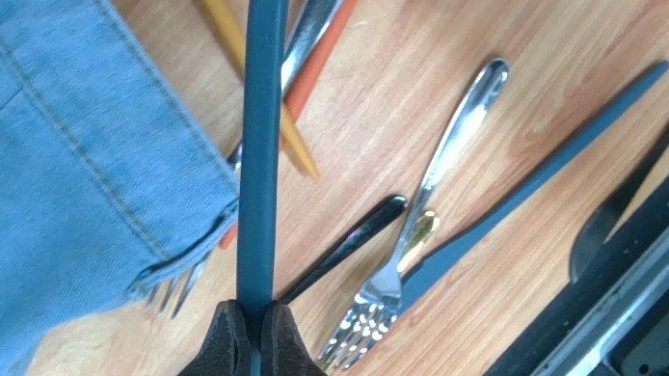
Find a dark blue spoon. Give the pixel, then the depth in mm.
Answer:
[259,135], 126 mm

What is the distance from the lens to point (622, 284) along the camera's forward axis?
0.364 m

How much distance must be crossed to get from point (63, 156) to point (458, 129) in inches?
7.11

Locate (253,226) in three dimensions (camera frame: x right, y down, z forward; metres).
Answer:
(-0.018, 0.008, 0.131)

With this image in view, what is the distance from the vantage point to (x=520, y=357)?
35.1cm

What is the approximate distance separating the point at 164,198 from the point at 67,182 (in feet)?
0.119

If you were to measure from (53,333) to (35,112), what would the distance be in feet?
0.369

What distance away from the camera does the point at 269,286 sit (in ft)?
0.446

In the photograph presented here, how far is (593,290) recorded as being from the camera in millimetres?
357

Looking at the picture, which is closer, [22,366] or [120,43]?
[120,43]

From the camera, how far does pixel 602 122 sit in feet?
1.068

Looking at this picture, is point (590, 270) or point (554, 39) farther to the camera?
point (590, 270)

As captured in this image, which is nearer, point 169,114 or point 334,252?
point 169,114

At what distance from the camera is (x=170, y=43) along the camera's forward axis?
0.874 ft

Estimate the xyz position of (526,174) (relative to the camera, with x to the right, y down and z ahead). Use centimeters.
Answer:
(9.4, -0.6, 32.5)

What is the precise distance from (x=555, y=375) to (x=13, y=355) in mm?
280

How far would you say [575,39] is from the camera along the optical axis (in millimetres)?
320

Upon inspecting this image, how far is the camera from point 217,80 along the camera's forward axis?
0.275 m
